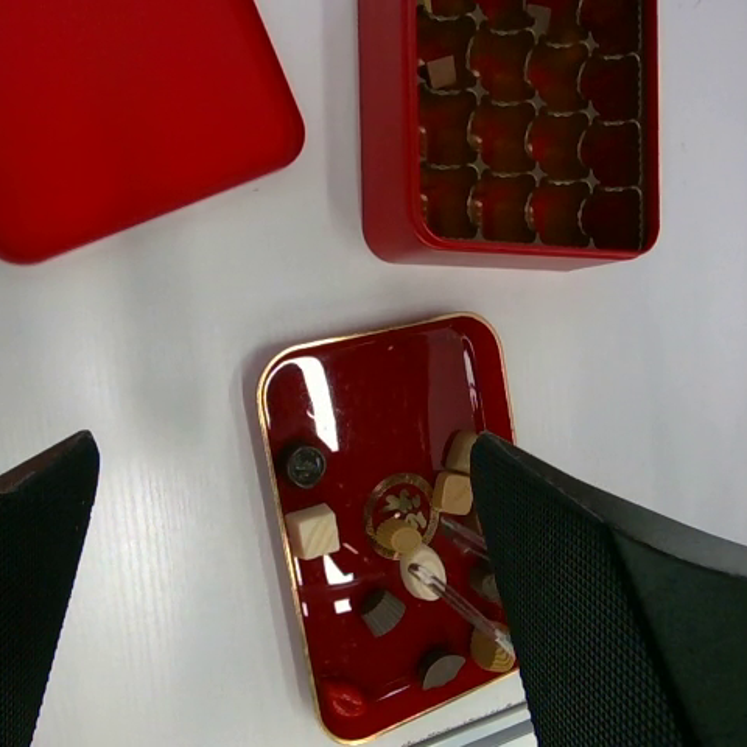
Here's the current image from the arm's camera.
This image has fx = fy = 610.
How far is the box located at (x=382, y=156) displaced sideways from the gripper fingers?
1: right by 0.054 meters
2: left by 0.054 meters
1
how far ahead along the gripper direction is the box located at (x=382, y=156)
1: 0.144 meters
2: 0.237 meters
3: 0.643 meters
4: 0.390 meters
2
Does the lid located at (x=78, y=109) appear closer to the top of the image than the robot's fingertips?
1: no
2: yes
2
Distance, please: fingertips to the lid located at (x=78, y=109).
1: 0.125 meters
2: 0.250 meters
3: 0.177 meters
2
